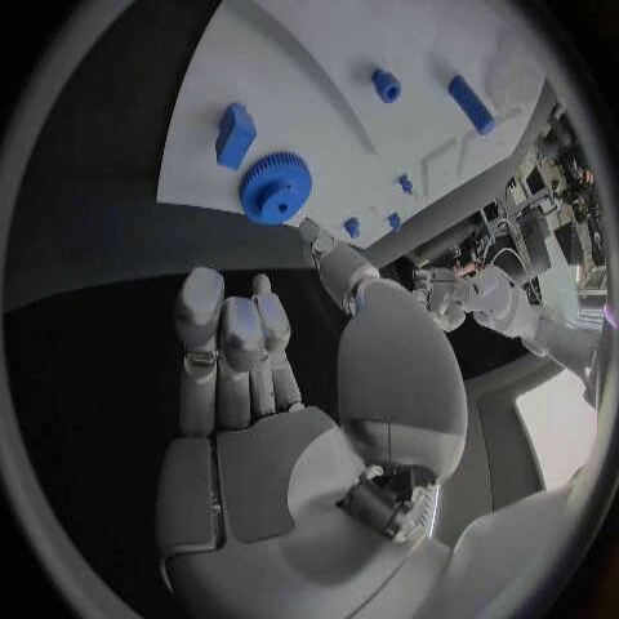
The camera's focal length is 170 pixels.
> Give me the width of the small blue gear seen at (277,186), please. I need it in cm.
5.6
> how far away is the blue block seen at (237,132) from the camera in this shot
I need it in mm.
60
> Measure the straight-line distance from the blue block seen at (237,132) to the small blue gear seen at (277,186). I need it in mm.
54
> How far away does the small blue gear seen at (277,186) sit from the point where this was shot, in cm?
11.3
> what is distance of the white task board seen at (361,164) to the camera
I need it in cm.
14.1
